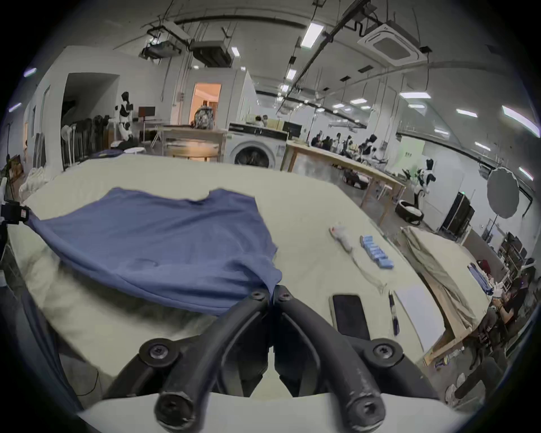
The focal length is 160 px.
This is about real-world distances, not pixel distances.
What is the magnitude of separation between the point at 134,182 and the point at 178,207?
0.343m

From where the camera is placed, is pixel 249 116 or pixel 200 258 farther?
pixel 249 116

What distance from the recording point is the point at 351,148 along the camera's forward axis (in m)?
5.693

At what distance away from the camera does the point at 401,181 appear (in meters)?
3.382

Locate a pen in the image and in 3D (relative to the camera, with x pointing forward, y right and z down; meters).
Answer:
(393,314), at (0.262, 0.297, 0.237)

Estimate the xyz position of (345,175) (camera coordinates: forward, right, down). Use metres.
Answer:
(3.996, 2.049, -1.134)

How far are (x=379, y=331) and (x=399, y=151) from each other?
18.475ft

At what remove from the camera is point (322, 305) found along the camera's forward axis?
0.289 meters

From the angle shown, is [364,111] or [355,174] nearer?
[355,174]

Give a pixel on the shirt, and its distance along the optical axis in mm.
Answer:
[163, 234], 354 mm

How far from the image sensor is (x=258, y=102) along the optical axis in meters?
7.059

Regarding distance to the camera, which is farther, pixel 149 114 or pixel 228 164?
pixel 149 114

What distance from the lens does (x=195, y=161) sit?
94.8 centimetres

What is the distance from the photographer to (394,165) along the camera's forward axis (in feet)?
12.833

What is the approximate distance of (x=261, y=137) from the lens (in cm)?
138.4

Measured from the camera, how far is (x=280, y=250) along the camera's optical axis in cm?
41.1

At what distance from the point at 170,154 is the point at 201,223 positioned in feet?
5.528

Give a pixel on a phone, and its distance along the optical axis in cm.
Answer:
(350, 316), 26.2 cm

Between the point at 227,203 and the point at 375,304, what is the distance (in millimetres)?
511

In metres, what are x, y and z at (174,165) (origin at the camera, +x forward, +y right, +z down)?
(0.805, -0.567, -0.299)
